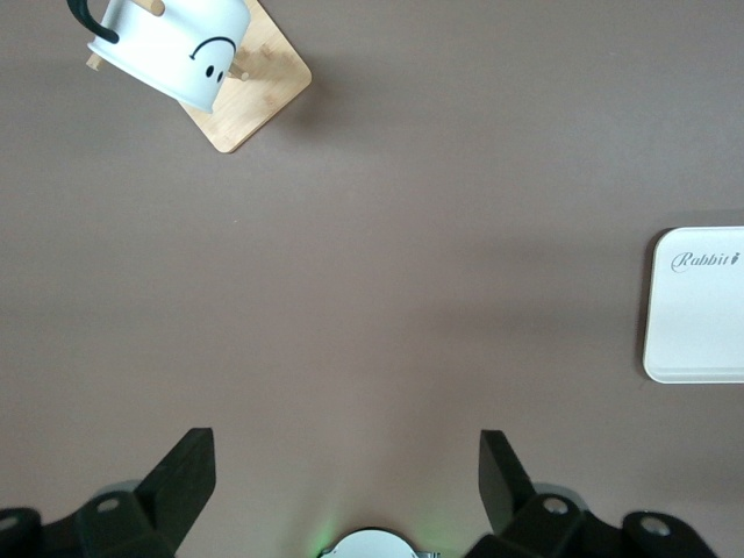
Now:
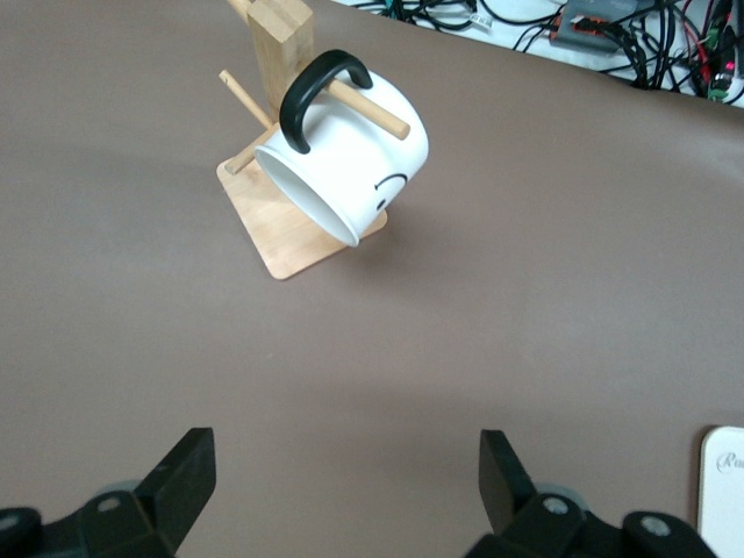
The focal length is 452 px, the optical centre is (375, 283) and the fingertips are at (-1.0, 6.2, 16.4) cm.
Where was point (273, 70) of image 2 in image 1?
out of view
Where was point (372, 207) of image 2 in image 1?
[201, 76]
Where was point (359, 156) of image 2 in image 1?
[162, 33]
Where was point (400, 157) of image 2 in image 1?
[201, 22]
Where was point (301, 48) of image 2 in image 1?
out of view
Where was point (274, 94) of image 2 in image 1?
out of view
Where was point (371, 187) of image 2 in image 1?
[187, 58]
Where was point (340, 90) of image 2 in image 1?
out of view
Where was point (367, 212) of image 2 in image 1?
[197, 81]
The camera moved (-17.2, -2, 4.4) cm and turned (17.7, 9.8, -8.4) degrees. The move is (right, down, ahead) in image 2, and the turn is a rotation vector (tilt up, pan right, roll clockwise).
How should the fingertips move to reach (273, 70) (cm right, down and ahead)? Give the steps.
Match in image 1: out of view, so can't triangulate
Depth by eye ~ 26.3 cm
Right of the camera = (x - centre x) * depth / focal length = (273 - 375) * 26.3 / 452 = -5.9 cm
Down from the camera = (y - centre y) * depth / focal length = (70 - 283) * 26.3 / 452 = -12.4 cm
From the fingertips = (right, down, depth) - fingertips = (-5.9, -12.4, 26.3) - (-1.0, 6.2, 16.4) = (-4.9, -18.6, 9.9) cm
Between the fingers? no
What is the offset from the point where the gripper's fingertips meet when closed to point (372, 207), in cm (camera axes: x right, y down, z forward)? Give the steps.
Match in image 1: (201, 76)
Lens distortion: small
With the camera's turn undone = (201, 76) rotated by (-17.7, -9.8, 8.4) degrees = (150, 192)
Parallax in x = 150 - 372 = -222 px
Pixels from centre = 150 - 375 = -225 px
Depth = (focal length * move right - pixels from centre * move ahead) / parallax = (452 * (-17.2) - (-225) * 4.4) / (-222) = (-7774.4 - (-990)) / (-222) = -6784.4 / (-222) = 30.6 cm
Right of the camera = (x - centre x) * depth / focal length = (372 - 375) * 30.6 / 452 = -0.2 cm
Down from the camera = (y - centre y) * depth / focal length = (207 - 283) * 30.6 / 452 = -5.1 cm
From the fingertips = (right, down, depth) - fingertips = (-0.2, -5.1, 30.6) - (-1.0, 6.2, 16.4) = (0.8, -11.3, 14.2) cm
Between the fingers? no
